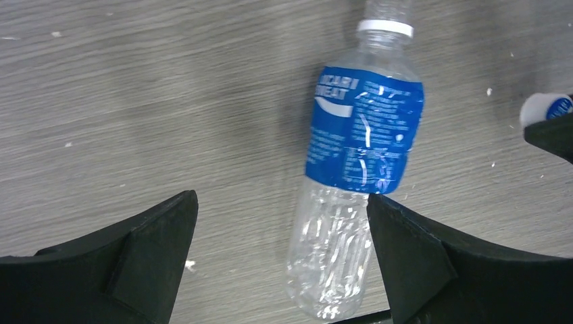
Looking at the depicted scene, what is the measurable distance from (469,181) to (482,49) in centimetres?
10.6

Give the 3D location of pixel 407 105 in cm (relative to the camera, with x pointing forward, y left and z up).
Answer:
(15.7, -6.5, 3.1)

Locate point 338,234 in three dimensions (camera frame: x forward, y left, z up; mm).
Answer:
(183, -32, -45)

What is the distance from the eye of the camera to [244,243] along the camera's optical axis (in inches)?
9.62

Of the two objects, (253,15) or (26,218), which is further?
(26,218)

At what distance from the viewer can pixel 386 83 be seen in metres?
0.154

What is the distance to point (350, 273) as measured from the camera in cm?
19.1

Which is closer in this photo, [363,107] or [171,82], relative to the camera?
[363,107]

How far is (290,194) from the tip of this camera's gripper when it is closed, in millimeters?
86

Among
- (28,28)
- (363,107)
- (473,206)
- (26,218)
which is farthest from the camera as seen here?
(473,206)

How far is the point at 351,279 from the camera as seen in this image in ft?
0.634

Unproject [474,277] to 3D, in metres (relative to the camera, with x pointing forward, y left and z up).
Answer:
(0.065, -0.042, -0.026)

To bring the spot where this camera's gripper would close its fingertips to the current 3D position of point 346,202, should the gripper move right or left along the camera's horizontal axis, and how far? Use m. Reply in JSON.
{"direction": "right", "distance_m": 0.039}

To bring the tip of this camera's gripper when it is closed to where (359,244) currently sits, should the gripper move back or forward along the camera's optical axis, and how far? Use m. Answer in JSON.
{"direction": "forward", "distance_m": 0.036}

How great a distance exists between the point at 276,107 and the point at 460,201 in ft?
0.585

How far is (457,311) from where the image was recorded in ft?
0.237

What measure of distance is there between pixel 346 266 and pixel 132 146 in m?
0.172

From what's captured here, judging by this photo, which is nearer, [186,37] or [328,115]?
[328,115]

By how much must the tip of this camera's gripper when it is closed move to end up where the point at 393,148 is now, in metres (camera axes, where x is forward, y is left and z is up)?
(0.012, -0.063, 0.026)

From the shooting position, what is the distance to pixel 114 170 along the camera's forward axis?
215mm

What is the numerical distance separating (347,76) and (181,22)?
0.380 ft

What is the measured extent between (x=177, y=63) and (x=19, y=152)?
5.13 inches

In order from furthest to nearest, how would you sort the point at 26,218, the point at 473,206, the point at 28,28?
the point at 473,206 → the point at 26,218 → the point at 28,28

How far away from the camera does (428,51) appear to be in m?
0.210

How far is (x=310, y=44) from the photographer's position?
0.201 m

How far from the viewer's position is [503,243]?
269mm

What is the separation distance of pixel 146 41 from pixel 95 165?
0.319 feet
